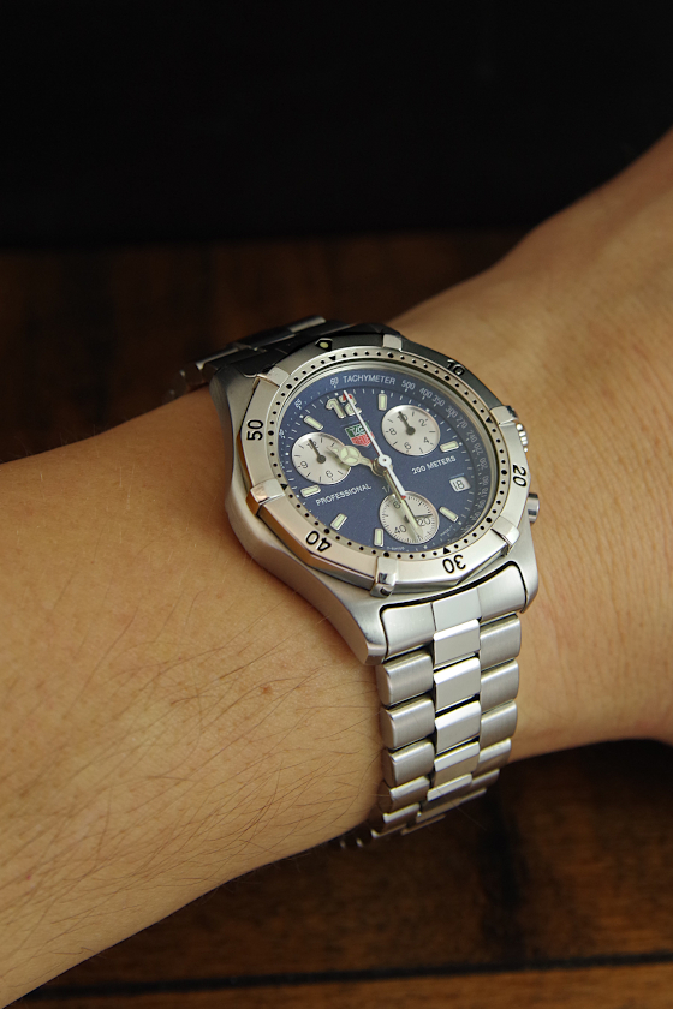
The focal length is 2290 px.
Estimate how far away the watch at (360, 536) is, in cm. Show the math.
Opposite edges: (277, 326), (483, 791)
Actual span: about 6.8 cm
Span in the image = sqrt((483 - 277)^2 + (791 - 326)^2) = 509 px
Distance from the camera = focal length * actual span / span in the image = 2290 * 6.8 / 509 = 30.6 cm
